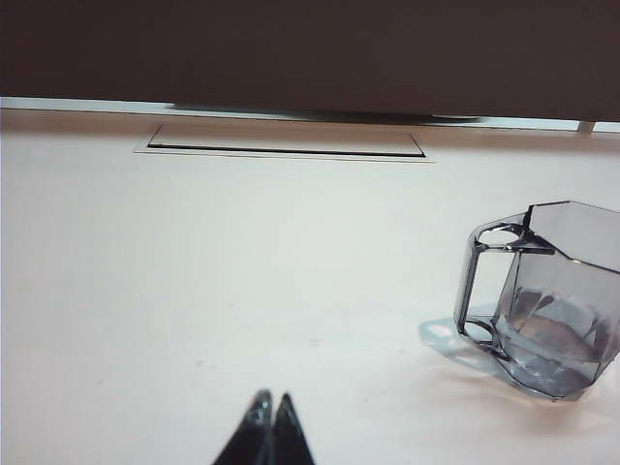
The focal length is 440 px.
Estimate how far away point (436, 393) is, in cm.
27.5
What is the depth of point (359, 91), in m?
0.673
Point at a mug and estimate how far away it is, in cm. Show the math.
Position in the image: (552, 328)
Endpoints: (537, 204), (537, 391)
Size in pixels = 391 − 204 = 187 px
Physical size ≈ 11.7 cm
Depth = focal length × physical size / size in pixels = 440 × 11.7 / 187 = 27.5 cm
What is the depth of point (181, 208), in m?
0.451
